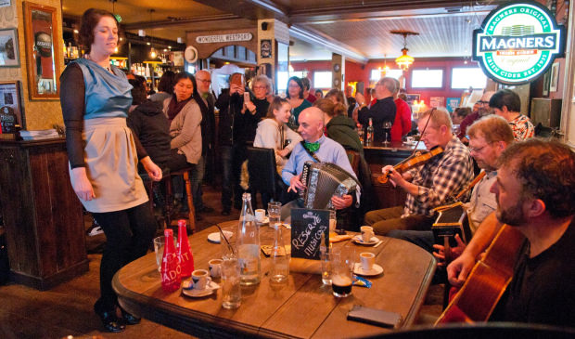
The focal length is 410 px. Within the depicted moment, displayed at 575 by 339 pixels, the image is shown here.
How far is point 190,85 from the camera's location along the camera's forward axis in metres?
4.17

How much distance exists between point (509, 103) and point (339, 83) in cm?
1033

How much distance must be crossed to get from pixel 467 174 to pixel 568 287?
1752 mm

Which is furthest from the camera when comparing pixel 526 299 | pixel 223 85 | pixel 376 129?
pixel 223 85

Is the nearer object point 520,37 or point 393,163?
point 520,37

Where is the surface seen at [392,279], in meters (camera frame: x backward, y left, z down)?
(-1.58, -0.41, 0.42)

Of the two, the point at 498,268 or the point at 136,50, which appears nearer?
the point at 498,268

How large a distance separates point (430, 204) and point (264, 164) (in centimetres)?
163

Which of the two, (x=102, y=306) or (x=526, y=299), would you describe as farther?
(x=102, y=306)

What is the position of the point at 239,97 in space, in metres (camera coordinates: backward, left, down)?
(-4.92, 0.58, -0.87)

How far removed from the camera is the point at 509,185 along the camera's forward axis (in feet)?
3.94

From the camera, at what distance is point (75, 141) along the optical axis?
2.08 meters

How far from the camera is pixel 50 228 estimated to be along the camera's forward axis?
9.91 ft

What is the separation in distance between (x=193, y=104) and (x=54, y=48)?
1312 mm

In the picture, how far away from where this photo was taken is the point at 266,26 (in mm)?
7680

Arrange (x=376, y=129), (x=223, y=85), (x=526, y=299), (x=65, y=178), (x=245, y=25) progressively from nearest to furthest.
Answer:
(x=526, y=299)
(x=65, y=178)
(x=376, y=129)
(x=245, y=25)
(x=223, y=85)

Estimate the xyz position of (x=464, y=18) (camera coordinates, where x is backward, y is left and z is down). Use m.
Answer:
(-8.30, -3.59, -3.07)

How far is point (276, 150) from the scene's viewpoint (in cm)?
405

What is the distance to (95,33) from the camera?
2129 millimetres

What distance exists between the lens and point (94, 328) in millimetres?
2486

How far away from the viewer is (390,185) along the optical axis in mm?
4266

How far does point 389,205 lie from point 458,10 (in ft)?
14.1

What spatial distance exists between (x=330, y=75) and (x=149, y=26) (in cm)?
1132
